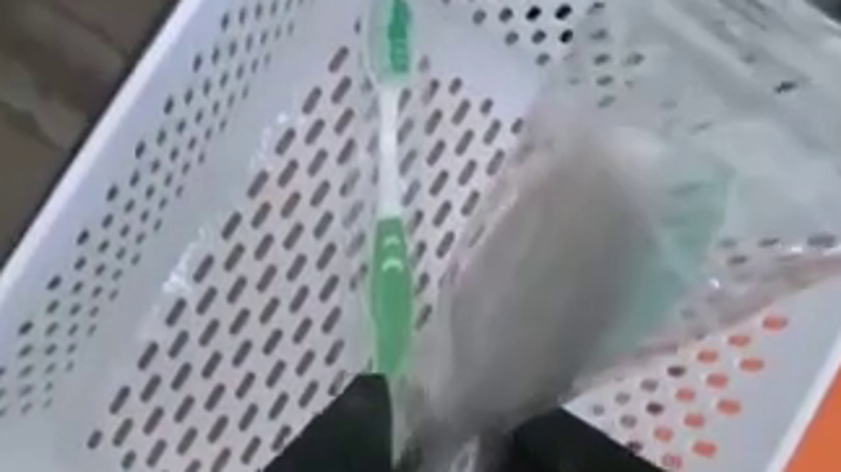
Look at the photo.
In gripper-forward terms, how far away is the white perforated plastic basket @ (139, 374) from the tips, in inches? Approximately 4.4 in.
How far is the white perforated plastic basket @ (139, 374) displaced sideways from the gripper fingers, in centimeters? 6.9 cm left, approximately.
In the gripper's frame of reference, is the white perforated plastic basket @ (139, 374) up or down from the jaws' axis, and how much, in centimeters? The gripper should go 5.6 cm down.
